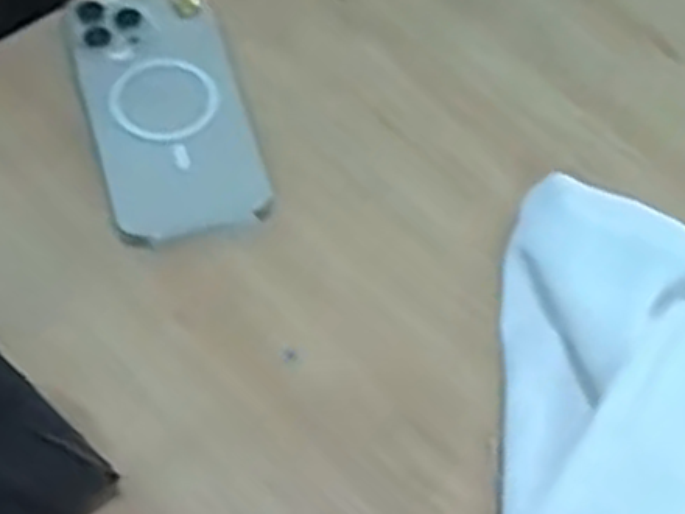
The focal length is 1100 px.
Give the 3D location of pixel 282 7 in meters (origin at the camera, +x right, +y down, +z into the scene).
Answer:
(-0.033, -0.140, 0.626)

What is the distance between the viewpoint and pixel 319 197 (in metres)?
0.559

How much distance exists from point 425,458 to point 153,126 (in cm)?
21.7

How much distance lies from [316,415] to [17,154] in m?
0.199

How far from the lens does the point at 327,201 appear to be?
21.96 inches

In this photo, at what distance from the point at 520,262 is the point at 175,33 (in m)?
0.225

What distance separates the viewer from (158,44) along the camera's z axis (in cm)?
59.5

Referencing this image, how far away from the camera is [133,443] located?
19.11 inches

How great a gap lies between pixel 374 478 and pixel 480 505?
0.048 m

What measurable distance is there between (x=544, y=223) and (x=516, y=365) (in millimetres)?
75

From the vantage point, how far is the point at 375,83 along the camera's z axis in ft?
2.005

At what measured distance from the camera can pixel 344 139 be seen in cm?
58.5

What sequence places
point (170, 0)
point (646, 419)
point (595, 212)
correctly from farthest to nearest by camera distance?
1. point (170, 0)
2. point (595, 212)
3. point (646, 419)

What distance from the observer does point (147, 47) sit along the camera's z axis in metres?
0.594

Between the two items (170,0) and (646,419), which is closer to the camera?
(646,419)

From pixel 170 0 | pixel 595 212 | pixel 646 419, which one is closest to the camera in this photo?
pixel 646 419

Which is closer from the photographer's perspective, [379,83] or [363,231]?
[363,231]

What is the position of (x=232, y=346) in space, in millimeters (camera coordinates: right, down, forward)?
(-50, 41, 512)

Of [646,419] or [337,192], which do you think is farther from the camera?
[337,192]

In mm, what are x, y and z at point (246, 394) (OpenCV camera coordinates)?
(-43, 62, 502)

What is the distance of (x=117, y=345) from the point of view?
51.1cm

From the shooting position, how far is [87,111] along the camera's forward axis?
56.7 cm

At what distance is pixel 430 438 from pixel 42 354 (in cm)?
18.0
